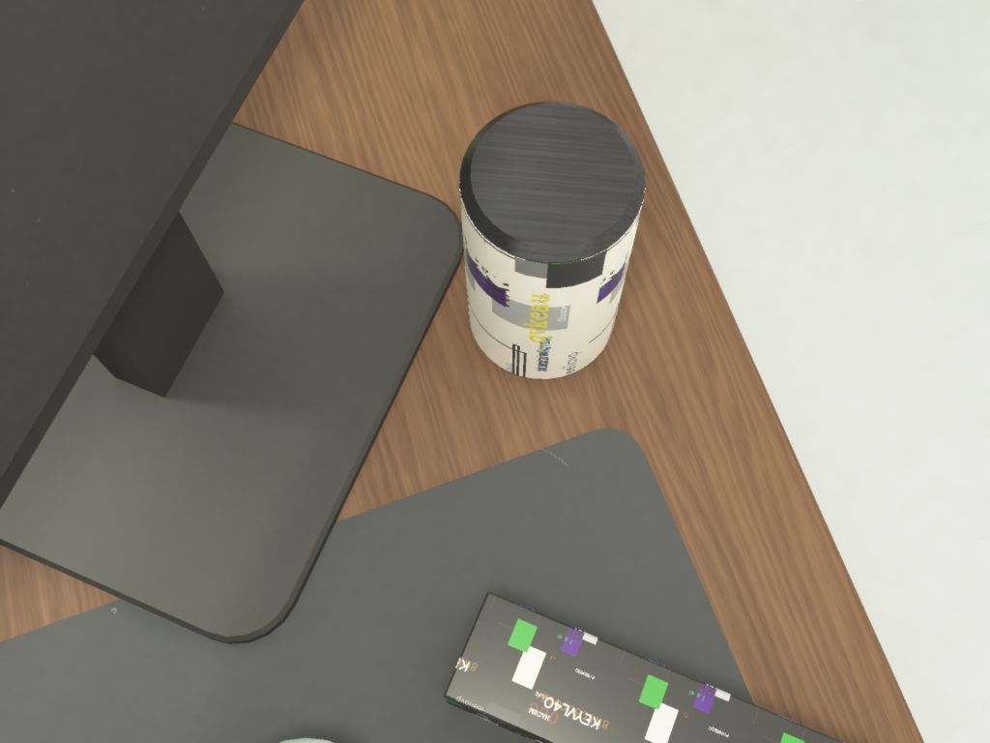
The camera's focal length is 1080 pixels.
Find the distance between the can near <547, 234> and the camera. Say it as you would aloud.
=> Three hundred seventy-one millimetres.
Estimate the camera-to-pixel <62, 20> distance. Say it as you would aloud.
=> Two hundred ninety-five millimetres.
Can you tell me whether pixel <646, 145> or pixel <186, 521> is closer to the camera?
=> Pixel <186, 521>.
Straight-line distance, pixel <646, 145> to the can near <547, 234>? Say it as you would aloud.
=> One hundred seventy-six millimetres.
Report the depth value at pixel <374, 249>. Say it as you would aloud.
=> Four hundred ninety-four millimetres.
